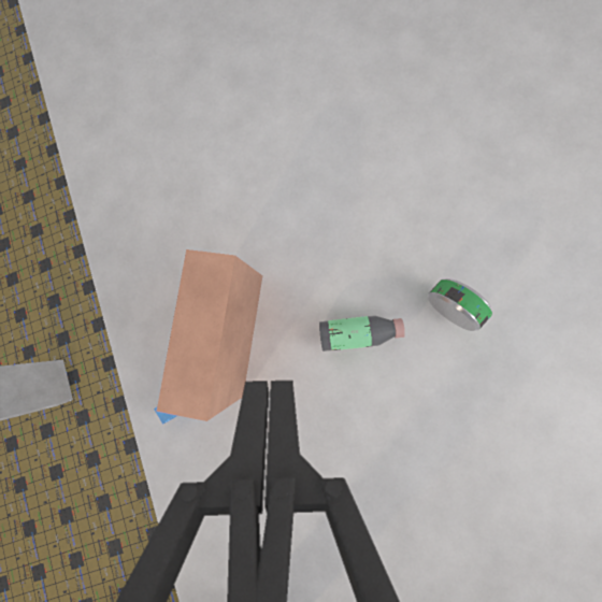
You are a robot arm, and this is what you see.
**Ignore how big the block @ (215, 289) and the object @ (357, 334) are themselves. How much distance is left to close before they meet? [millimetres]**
111

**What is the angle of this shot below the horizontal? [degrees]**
81

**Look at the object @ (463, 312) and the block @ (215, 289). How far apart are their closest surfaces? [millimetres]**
269

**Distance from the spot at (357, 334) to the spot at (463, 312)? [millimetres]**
147

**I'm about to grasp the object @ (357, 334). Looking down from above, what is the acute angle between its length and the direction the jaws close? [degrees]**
5

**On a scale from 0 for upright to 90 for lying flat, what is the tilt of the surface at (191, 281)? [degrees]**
90

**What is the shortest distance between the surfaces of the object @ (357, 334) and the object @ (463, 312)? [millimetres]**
50

